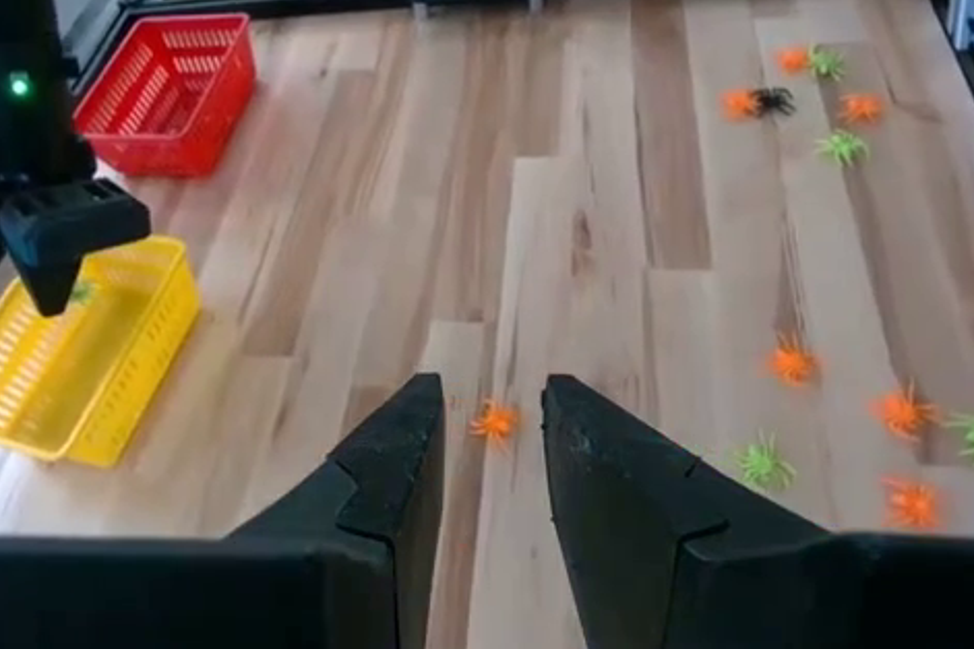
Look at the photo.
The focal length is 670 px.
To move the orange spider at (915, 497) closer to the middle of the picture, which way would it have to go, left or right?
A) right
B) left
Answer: B
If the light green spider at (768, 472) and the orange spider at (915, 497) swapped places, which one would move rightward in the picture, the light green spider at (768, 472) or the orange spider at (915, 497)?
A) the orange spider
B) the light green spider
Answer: B
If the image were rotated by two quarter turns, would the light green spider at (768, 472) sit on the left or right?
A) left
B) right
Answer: A
